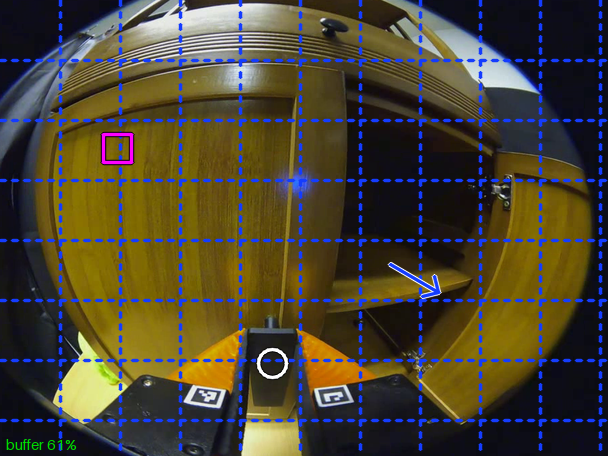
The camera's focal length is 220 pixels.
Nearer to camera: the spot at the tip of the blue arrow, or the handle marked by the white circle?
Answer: handle marked by the white circle
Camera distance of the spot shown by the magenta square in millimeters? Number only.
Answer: 94
